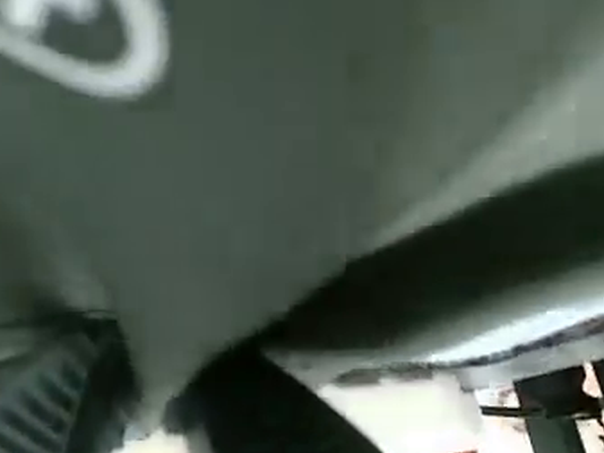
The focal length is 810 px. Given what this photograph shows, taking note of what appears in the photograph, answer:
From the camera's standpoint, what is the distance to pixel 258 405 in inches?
4.20

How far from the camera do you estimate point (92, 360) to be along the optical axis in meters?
0.11

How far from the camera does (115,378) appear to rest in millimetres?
115

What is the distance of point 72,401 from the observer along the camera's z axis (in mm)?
101

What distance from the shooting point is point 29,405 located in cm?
10.0

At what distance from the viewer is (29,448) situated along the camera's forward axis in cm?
9.3

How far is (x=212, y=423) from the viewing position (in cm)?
10.4
